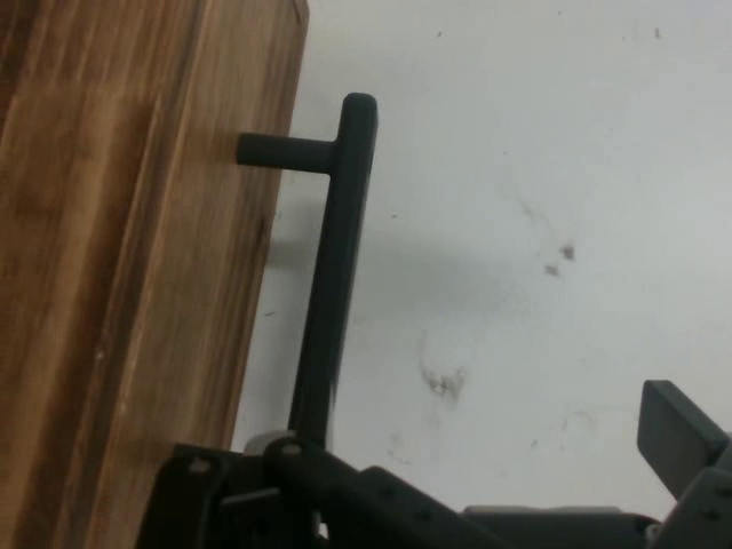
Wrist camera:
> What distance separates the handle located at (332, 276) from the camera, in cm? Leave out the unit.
26.1
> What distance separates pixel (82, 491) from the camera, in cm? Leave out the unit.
19.6
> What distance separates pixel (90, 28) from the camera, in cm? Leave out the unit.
22.4
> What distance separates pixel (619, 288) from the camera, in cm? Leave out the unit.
32.4
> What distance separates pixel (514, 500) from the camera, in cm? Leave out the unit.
30.5
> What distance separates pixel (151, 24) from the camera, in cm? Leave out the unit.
22.2
